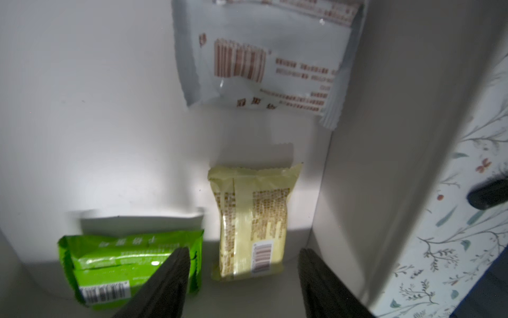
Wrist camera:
<question>is it lined up with the whitish packet near <261, 63> within 1.6 inches or not
(Y/N)</question>
<answer>N</answer>
<question>Advance the TCP 1.6 inches along its approach direction: would it remain short of the pale yellow packet near <253, 214>? (Y/N)</question>
<answer>N</answer>
<question>What's the left-right and up-down distance between where the gripper is pointing and the pale yellow packet near <253, 214> in inches?</question>
<answer>0.1 inches to the right, then 0.5 inches up</answer>
<question>How far ahead, along the approach direction, is the whitish packet near <261, 63> from the gripper fingers in inches?</question>
<answer>Approx. 0.7 inches</answer>
